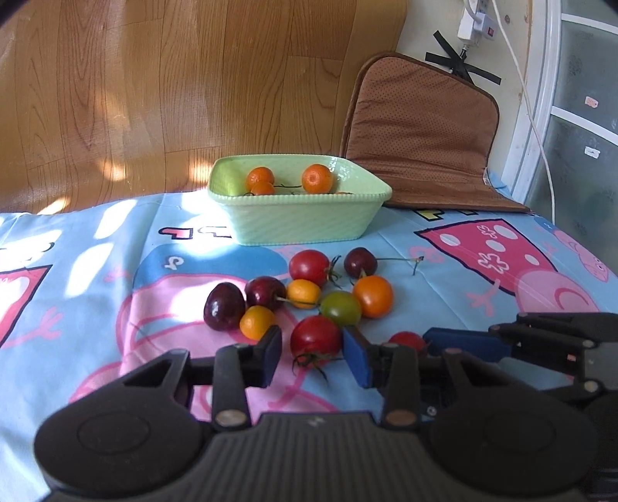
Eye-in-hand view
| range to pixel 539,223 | 17 inches |
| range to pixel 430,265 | 10 inches |
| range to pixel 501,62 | 17 inches |
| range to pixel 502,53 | 16 inches |
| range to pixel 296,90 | 15 inches |
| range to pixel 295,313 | 8 inches |
